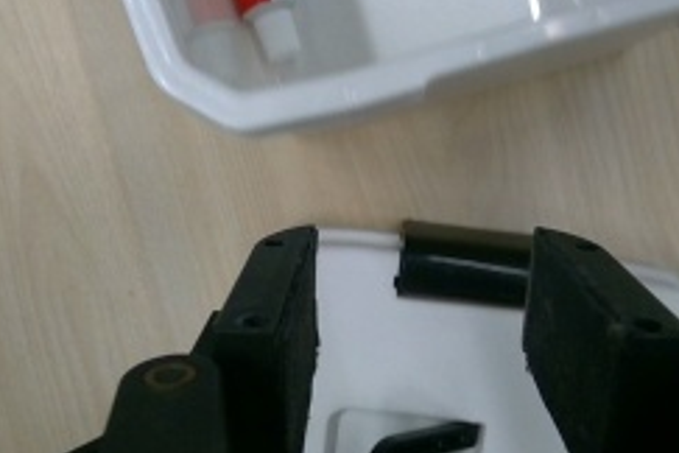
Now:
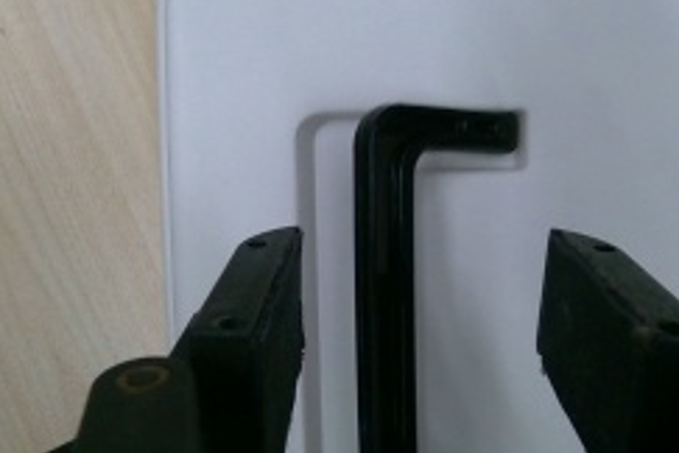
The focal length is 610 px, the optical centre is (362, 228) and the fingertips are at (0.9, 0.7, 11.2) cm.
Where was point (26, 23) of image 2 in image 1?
[148, 290]
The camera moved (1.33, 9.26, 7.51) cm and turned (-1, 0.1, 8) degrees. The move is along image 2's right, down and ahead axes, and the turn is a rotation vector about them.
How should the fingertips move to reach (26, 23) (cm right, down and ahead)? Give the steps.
In image 1: (148, 290)
Lens distortion: small
With the camera's turn undone = (148, 290) rotated by (1, -0.1, -8) degrees = (157, 309)
Disparity in y = 309 - 23 = 286 px
Pixels from centre = 309 - 228 = 81 px
Depth = (focal length · move down - pixels from centre · move ahead) / disparity = (610 · 9.26 - 81 · 7.51) / 286 = (5648.6 - 608.31) / 286 = 5040.29 / 286 = 17.6 cm
Right of the camera = (x - centre x) · depth / focal length = (26 - 362) · 17.6 / 610 = -9.7 cm
Down from the camera = (y - centre y) · depth / focal length = (23 - 228) · 17.6 / 610 = -5.9 cm
From the fingertips = (right, down, depth) - fingertips = (-9.7, -5.9, 17.6) - (0.9, 0.7, 11.2) = (-10.6, -6.6, 6.4) cm
Would closing now pinch that exact spot? no
